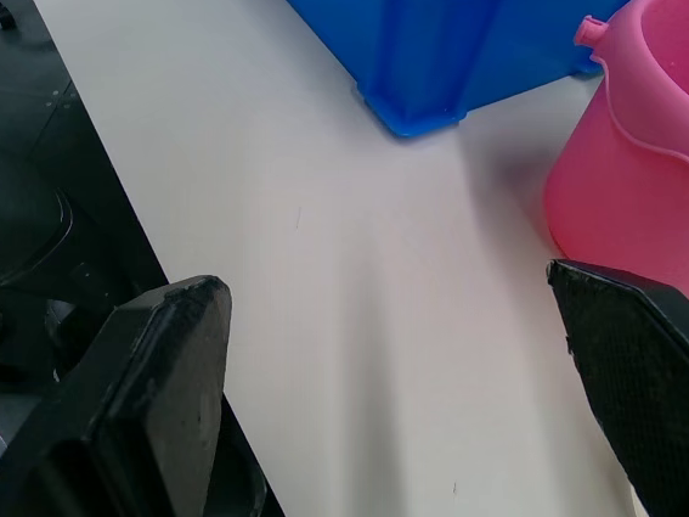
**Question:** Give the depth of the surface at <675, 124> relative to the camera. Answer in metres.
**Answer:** 0.156

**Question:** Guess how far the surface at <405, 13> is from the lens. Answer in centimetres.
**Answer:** 21.4

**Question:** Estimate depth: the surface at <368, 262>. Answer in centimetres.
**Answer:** 22.2

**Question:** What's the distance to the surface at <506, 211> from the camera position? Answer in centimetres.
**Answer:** 24.3

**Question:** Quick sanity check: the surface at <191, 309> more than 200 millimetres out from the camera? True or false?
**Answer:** False

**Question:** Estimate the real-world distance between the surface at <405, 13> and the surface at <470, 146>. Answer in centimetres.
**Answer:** 8.2

